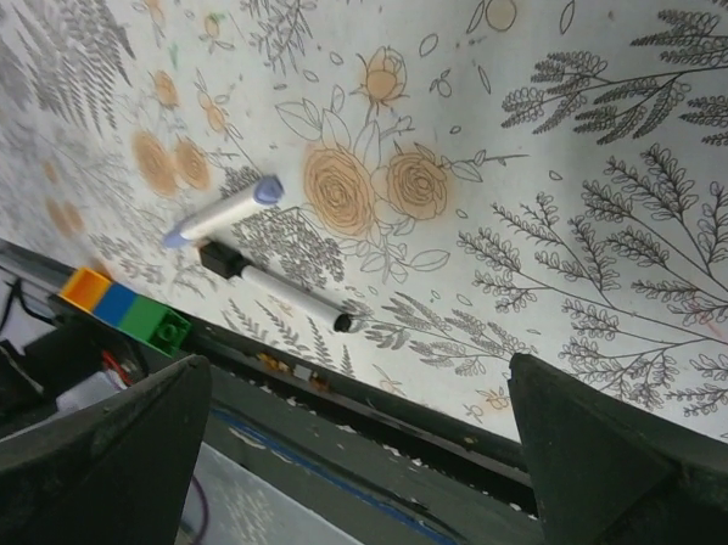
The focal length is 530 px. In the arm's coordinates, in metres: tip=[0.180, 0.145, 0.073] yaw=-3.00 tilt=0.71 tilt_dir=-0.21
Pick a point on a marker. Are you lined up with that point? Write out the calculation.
Marker: at (222, 260)
Going straight down, the gripper lands at: (480, 257)
Gap right in the image ~ -0.145 m
Gap up in the image ~ -0.054 m
Image right, in the arm's axes = (cos(yaw), sin(yaw)) = (cos(-3.00), sin(-3.00)) = (-0.990, -0.141)
Image up, in the arm's axes = (-sin(yaw), cos(yaw)) = (0.141, -0.990)
Move = gap right * image right + gap up * image up = -0.145 * (-0.990, -0.141) + (-0.054) * (0.141, -0.990) = (0.136, 0.074) m
New position = tip + move = (0.180, 0.145) + (0.136, 0.074) = (0.316, 0.219) m
Length of the move = sqrt(0.136**2 + 0.074**2) = 0.155 m
Lined up (within 0.02 m)? 0.155 >= 0.02, so no
